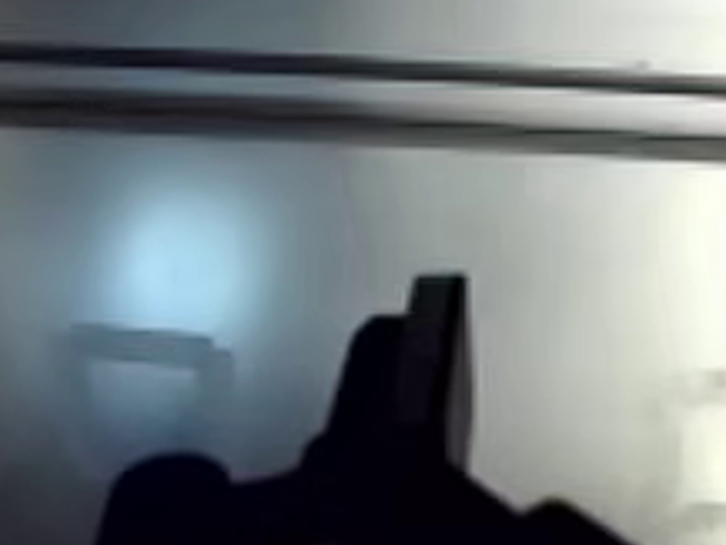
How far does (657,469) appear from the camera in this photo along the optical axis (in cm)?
62.2

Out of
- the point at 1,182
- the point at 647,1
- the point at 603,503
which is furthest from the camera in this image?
the point at 603,503

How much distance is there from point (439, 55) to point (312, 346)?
0.157 meters

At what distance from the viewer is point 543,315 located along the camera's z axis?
58.8 cm

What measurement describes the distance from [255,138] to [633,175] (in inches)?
6.54

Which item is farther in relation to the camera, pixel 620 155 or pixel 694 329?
pixel 694 329

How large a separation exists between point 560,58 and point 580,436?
0.191 metres

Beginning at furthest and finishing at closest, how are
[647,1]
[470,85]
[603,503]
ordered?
[603,503] → [470,85] → [647,1]

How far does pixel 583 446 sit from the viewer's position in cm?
62.1

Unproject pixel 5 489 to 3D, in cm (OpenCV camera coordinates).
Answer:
(-19.9, 12.1, 68.5)

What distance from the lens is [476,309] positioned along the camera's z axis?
1.940ft

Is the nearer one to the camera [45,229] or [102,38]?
[102,38]

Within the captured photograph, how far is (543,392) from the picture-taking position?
60.8cm

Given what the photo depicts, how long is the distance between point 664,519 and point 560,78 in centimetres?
24.0

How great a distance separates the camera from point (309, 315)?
23.78 inches

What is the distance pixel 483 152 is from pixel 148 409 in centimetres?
22.2

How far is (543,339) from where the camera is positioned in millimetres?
594

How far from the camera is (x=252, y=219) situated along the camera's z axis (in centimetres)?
58.3

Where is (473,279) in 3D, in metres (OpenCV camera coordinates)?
(0.050, 0.003, 0.583)

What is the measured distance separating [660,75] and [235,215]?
0.200 metres

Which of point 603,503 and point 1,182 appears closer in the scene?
point 1,182

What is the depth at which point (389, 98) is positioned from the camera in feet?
1.834

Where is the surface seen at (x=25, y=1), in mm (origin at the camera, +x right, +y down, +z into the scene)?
(-156, -119, 562)
